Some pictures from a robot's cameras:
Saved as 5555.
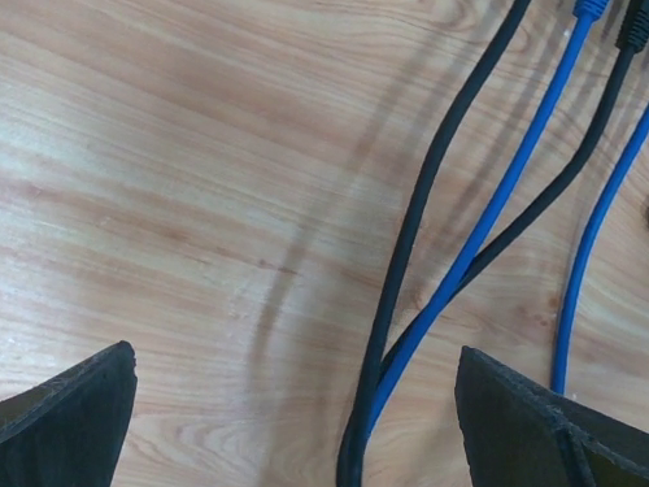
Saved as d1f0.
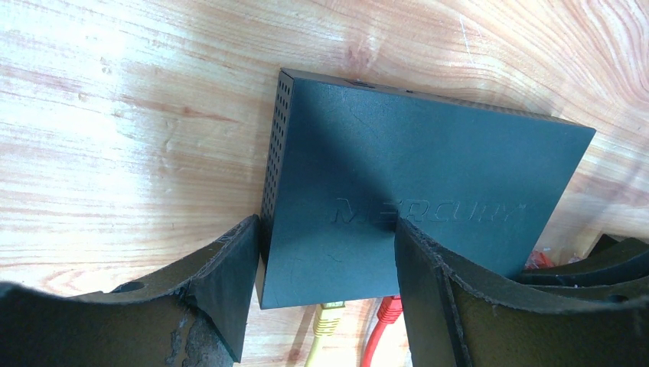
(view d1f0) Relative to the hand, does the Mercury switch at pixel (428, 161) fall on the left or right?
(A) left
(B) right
B
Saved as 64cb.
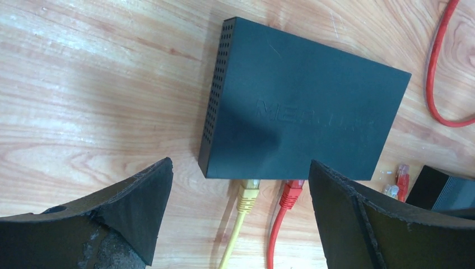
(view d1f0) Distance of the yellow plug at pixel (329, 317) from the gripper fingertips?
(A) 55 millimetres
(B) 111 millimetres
A
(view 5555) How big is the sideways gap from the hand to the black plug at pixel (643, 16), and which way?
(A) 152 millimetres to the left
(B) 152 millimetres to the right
B
